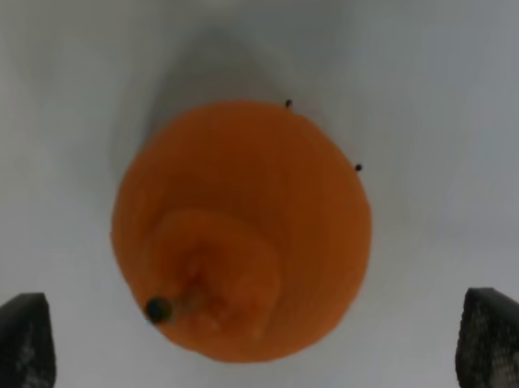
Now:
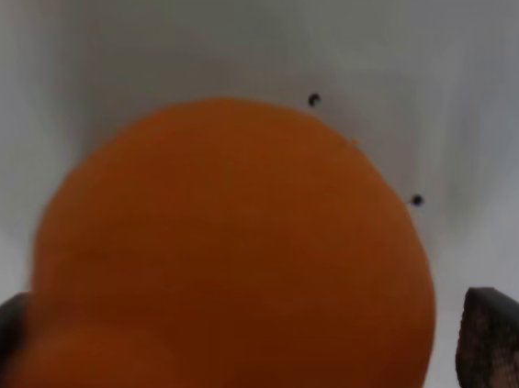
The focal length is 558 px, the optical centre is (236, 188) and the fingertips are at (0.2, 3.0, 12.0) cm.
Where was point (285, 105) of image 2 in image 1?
[269, 101]
